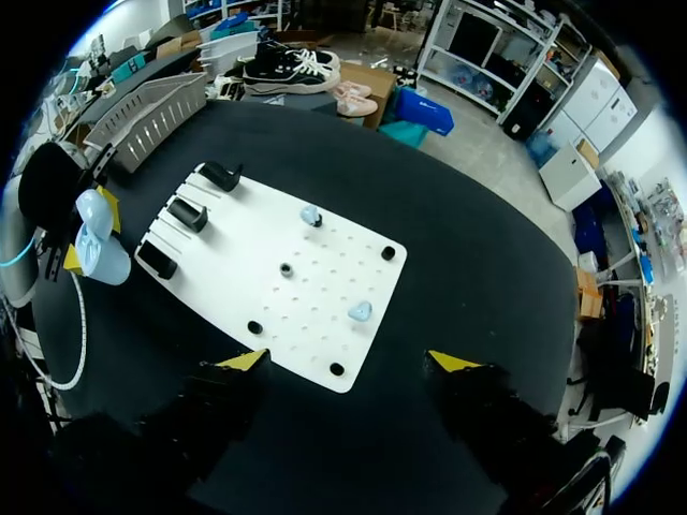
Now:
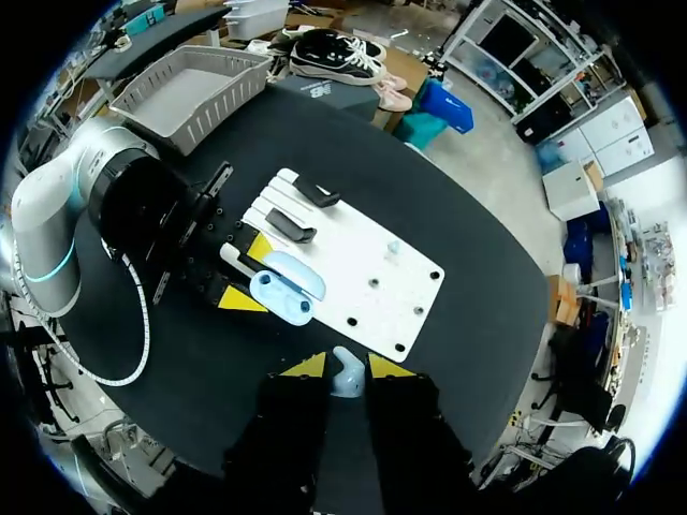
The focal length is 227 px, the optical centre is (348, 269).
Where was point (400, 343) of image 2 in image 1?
[338, 362]
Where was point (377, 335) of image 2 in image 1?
[297, 349]
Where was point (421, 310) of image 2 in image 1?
[371, 308]
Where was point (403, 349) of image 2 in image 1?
[342, 371]
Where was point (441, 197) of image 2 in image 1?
[394, 164]
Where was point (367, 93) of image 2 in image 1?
[323, 99]
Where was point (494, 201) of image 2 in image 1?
hidden
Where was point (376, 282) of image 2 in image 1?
[289, 269]
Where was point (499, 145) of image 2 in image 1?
[491, 150]
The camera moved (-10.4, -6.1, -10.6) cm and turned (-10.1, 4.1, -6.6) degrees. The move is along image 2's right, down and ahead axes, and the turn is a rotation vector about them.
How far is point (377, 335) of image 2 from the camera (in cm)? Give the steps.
In image 1: (297, 349)
Lens distortion: small
Without the rotation = (297, 349) rotated by (10.1, -4.1, 6.6) degrees = (276, 300)
Disparity in x = 276 - 377 = -101 px
Pixels from centre = 276 - 348 = -72 px
Depth = (focal length × move right - pixels from centre × move ahead) / disparity = (227 × (-10.4) - (-72) × (-10.6)) / (-101) = (-2360.8 - 763.2) / (-101) = -3124 / (-101) = 30.9 cm
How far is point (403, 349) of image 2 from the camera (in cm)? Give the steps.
In image 1: (342, 371)
Lens distortion: too large to triangulate
Depth ≈ 29.8 cm
